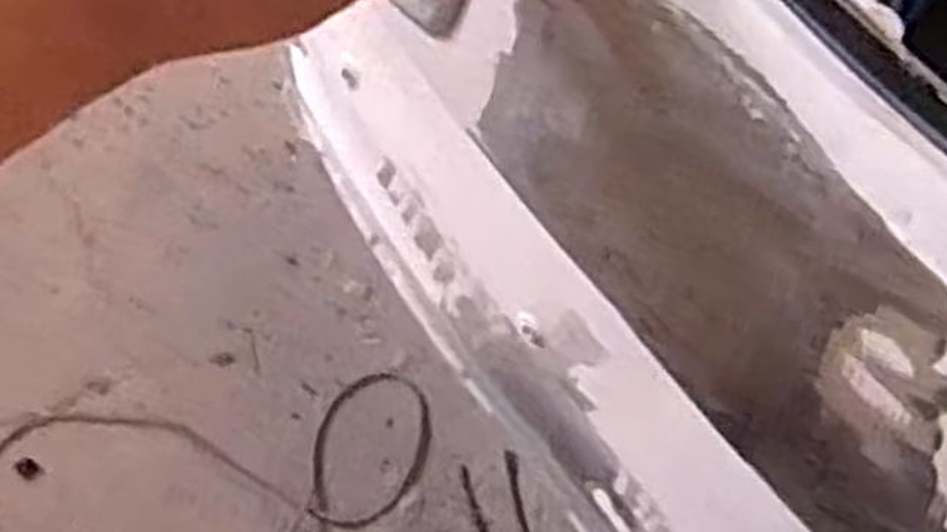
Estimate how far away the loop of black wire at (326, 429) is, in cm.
145.5
